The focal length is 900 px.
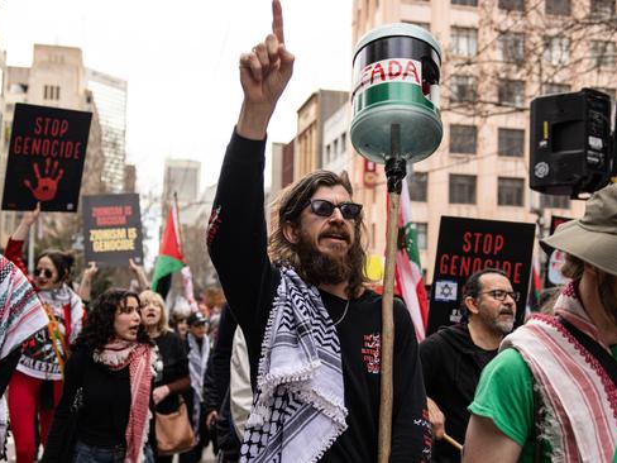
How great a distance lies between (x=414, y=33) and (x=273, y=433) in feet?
4.84

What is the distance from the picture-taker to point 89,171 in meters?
39.9

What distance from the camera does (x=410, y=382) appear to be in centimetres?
312

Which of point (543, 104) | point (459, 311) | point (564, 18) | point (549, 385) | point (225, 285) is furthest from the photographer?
point (564, 18)

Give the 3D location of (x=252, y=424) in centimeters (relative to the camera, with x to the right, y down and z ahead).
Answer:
(-18, 61, 283)

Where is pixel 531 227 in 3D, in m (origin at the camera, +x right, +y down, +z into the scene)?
(1.85, -0.04, 7.46)

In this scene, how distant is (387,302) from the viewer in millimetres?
3017

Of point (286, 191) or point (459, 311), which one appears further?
point (459, 311)

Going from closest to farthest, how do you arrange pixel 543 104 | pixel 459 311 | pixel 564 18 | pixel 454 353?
pixel 454 353 < pixel 459 311 < pixel 543 104 < pixel 564 18

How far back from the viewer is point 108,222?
1236 cm

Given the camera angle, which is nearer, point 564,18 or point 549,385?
point 549,385

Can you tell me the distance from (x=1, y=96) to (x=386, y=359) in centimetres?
6602

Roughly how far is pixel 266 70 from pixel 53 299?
549 cm

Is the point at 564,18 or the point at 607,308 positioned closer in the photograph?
the point at 607,308

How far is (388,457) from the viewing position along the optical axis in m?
2.89

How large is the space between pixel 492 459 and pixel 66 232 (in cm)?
4047

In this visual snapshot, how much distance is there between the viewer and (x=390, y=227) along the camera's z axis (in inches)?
125

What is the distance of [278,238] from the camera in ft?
11.1

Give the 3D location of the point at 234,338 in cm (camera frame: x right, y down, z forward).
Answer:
(-40, 57, 480)

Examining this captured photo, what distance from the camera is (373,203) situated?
50.7 m

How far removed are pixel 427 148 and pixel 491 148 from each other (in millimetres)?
47129

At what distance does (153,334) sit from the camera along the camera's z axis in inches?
327

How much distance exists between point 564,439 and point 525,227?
533 centimetres
